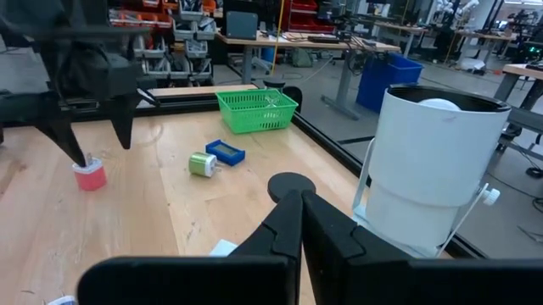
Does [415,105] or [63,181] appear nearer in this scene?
[415,105]

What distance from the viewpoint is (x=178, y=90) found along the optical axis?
72.5 cm

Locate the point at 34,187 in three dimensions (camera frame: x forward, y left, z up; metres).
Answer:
(0.368, 0.323, -0.046)

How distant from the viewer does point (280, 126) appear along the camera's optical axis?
1.967 feet

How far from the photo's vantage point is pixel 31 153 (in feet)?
1.427

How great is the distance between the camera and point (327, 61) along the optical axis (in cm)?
466.0

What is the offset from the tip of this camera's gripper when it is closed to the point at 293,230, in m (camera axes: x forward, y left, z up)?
(-0.038, 0.005, -0.001)

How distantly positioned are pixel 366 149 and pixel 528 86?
4.728ft

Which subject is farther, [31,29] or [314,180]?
[314,180]

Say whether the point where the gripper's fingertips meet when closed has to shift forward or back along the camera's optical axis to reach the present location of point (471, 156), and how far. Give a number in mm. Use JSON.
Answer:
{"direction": "forward", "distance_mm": 125}

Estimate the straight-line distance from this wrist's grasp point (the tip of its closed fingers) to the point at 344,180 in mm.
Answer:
365

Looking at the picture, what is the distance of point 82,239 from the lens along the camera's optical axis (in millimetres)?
304

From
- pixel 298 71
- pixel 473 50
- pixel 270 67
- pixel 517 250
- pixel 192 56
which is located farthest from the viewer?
pixel 473 50

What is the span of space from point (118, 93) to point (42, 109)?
73mm

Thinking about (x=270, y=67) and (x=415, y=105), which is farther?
(x=270, y=67)

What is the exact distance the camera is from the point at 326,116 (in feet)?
9.304

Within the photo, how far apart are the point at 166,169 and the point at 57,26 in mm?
234

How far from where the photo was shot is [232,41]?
2.022m

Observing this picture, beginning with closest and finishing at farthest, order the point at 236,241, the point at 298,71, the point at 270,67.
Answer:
the point at 236,241
the point at 270,67
the point at 298,71

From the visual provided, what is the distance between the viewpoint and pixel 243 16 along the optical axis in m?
1.999

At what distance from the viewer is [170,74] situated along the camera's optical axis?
2.075m

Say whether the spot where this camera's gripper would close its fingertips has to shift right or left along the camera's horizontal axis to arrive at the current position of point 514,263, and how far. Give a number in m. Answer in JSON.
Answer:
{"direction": "right", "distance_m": 0.020}

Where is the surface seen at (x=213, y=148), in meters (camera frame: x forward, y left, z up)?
(0.473, 0.103, 0.009)

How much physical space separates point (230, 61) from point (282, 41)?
147.6 centimetres

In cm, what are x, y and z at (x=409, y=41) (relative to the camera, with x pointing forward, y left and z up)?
(470.6, -234.1, 194.5)

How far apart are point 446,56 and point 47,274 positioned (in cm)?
583.9

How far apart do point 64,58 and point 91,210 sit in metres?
0.181
